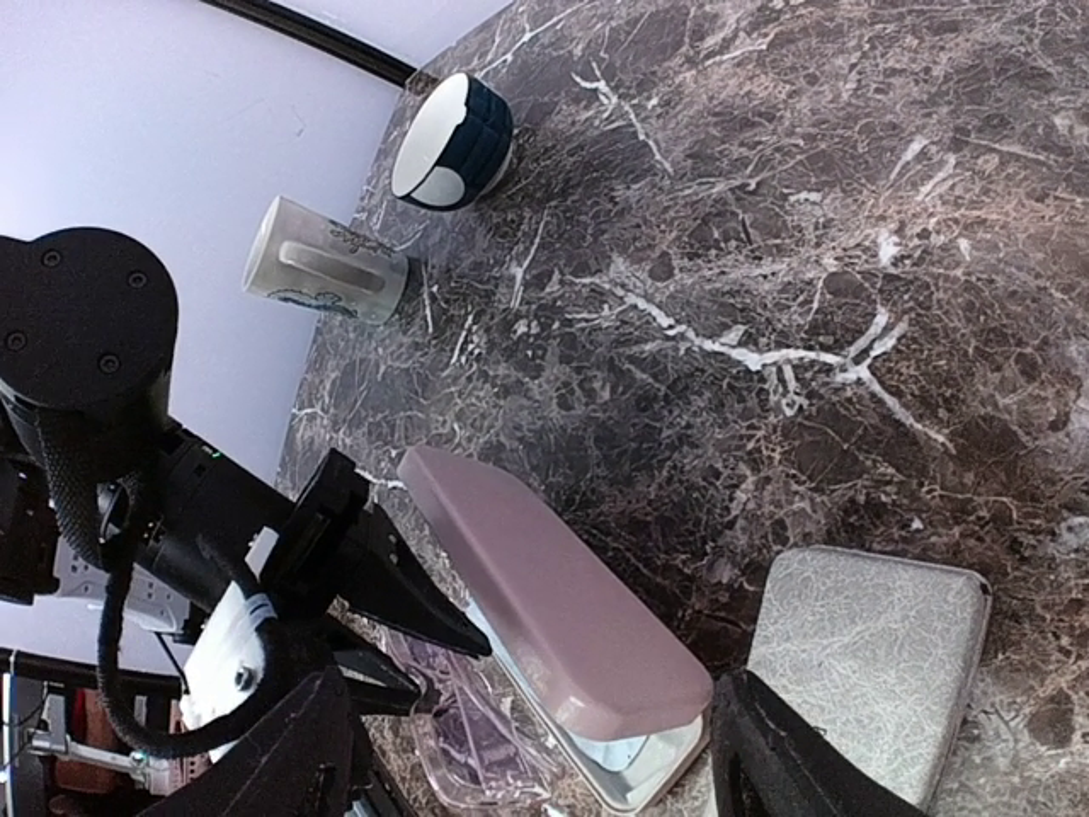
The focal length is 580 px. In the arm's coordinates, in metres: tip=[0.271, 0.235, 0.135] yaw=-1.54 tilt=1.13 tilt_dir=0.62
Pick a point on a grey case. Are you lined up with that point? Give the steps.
Grey case: at (868, 642)
Where the gripper would land if it went straight down: (776, 667)
Offset right in the picture ≈ 0.029 m
Offset up in the picture ≈ 0.004 m
Picture right, in the arm's axes = (cos(yaw), sin(yaw)) = (cos(-1.54), sin(-1.54)) = (0.031, -1.000)
Picture up, in the arm's axes = (-sin(yaw), cos(yaw)) = (1.000, 0.031)
Move = offset right * picture right + offset up * picture up = 0.029 * (0.031, -1.000) + 0.004 * (1.000, 0.031) = (0.005, -0.029) m
Target = tip + move = (0.271, 0.235) + (0.005, -0.029) = (0.276, 0.206) m
Length of the move = sqrt(0.005^2 + (-0.029)^2) = 0.029 m
Lined up (within 0.02 m)? 0.029 >= 0.02, so no
